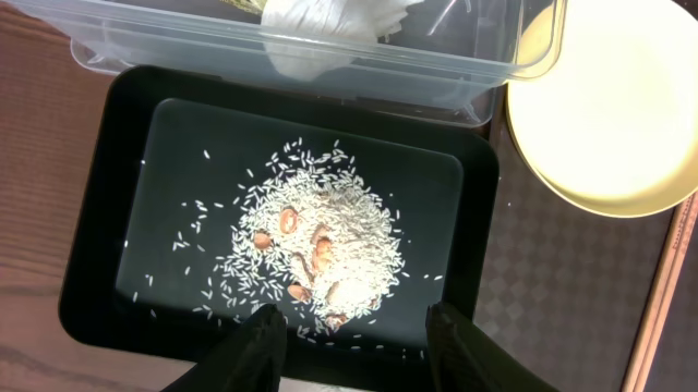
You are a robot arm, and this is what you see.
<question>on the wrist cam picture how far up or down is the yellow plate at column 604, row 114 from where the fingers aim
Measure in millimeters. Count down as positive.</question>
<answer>-5</answer>
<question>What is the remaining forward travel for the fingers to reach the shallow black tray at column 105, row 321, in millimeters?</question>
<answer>113</answer>
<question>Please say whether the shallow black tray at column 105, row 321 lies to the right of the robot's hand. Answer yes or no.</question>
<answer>No</answer>
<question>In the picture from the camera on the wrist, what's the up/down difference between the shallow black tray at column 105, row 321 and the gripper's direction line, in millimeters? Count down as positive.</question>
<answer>117</answer>
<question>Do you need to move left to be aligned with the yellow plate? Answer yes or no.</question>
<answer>No</answer>
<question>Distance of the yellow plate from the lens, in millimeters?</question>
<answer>291</answer>
